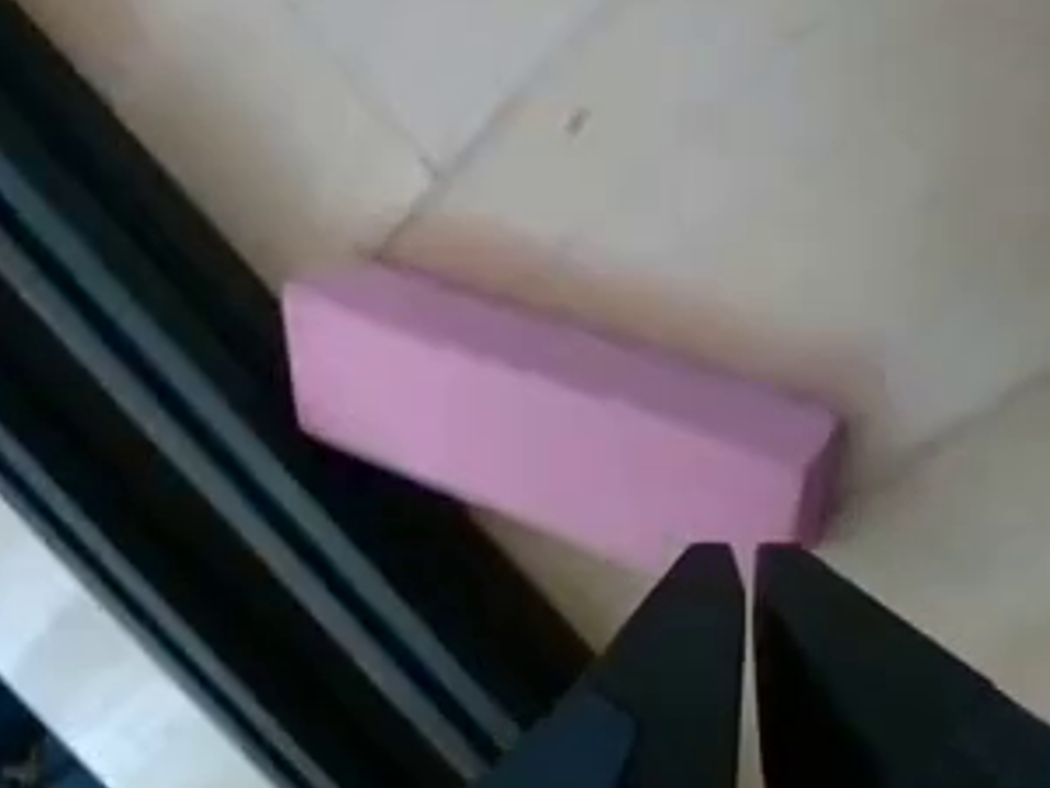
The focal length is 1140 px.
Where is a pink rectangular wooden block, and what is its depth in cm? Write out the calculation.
Position in the image: (551, 422)
Endpoints: (519, 521), (581, 328)
Apparent size = √((581 - 519)² + (521 - 328)²) = 203 px
Actual size ≈ 2.7 cm
Depth = focal length · actual size / apparent size = 1140 · 2.7 / 203 = 15.2 cm
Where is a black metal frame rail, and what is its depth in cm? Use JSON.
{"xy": [85, 432], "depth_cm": 20.3}
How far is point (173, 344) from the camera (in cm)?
16.7
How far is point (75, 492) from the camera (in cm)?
20.1
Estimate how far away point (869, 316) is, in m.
0.131
